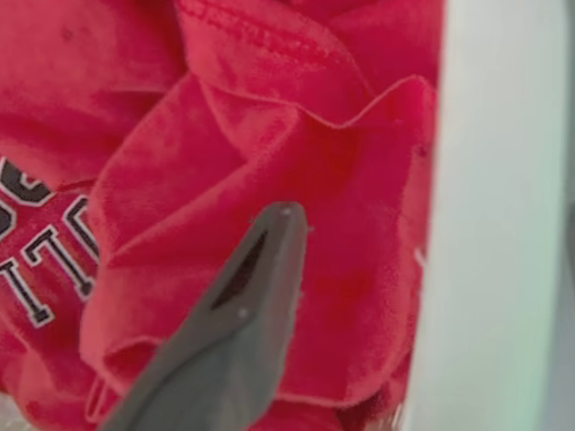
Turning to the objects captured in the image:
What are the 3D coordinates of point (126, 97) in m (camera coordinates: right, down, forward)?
(-0.041, -0.031, 0.183)

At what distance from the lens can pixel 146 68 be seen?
6.96 inches

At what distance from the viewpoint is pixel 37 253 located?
201mm

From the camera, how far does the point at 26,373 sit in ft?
0.672

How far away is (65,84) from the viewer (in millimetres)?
181

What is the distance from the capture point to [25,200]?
203 mm

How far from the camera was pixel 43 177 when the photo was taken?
0.639 ft

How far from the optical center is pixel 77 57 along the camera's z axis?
0.177 metres

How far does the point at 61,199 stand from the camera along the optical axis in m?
0.200

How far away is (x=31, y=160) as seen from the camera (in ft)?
0.627
